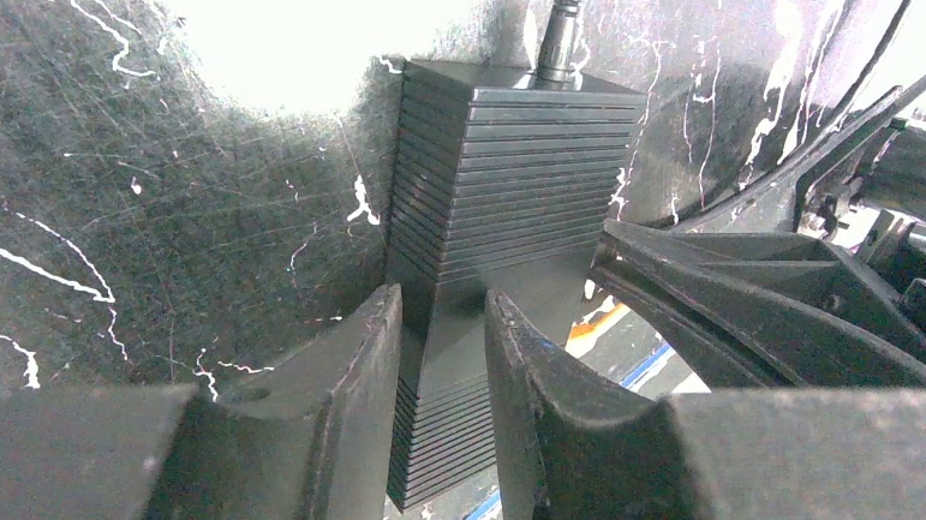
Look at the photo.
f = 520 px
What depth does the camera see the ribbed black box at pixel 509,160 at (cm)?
The ribbed black box at pixel 509,160 sits about 13.0cm away.
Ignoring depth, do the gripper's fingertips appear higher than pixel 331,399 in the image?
Yes.
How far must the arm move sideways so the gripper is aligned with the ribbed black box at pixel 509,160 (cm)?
Something like 1.7cm to the right.
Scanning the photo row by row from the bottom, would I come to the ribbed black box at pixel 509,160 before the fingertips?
No.
